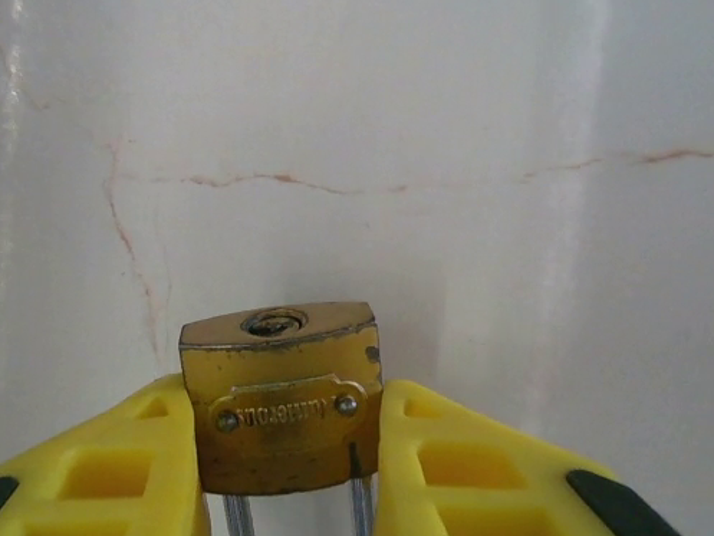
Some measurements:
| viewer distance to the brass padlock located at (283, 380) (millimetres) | 80 |
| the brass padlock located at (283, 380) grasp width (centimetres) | 2.8 |
